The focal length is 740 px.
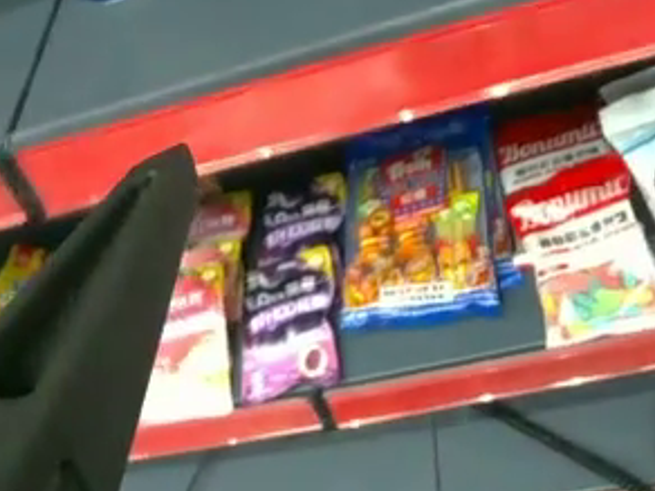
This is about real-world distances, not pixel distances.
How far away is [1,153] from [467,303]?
411 mm

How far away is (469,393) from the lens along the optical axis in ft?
2.272

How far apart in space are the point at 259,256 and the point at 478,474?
0.451m

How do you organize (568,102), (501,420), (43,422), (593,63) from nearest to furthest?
(43,422)
(593,63)
(568,102)
(501,420)

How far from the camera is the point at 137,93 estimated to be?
398 mm

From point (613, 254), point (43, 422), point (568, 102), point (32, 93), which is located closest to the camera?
point (43, 422)

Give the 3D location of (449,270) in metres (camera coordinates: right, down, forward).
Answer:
(0.118, 0.024, 0.695)

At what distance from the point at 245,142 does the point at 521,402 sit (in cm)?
76.2

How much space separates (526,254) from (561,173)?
88mm

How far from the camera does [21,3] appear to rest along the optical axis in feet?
1.700

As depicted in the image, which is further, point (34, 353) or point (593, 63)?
point (593, 63)

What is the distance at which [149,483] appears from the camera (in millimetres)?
1218

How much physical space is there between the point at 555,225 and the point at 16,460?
2.094 feet

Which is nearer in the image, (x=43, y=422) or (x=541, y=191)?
(x=43, y=422)

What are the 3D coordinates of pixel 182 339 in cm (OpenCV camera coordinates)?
(-14.8, 9.9, 80.3)

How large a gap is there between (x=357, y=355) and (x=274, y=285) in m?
0.129

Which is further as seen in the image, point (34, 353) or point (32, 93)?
point (32, 93)

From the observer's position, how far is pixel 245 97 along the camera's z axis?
1.225 ft

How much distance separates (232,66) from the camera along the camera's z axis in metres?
0.377

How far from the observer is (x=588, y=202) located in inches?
25.67

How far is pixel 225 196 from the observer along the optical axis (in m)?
0.902

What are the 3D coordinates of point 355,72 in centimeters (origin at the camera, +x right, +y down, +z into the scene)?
(1.4, -8.4, 35.5)

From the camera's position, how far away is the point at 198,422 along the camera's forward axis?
775 mm
